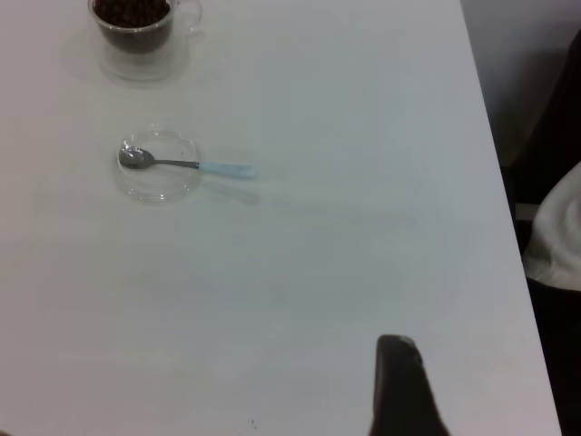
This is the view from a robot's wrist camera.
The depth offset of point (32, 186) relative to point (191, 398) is 8.5 centimetres.
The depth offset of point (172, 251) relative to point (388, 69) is -14.2 centimetres.
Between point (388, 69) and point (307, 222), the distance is 23.6 centimetres.
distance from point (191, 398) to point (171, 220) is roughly 16.7 centimetres
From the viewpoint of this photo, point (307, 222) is 53.6 centimetres away.
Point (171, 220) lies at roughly 52.5 centimetres from the camera.
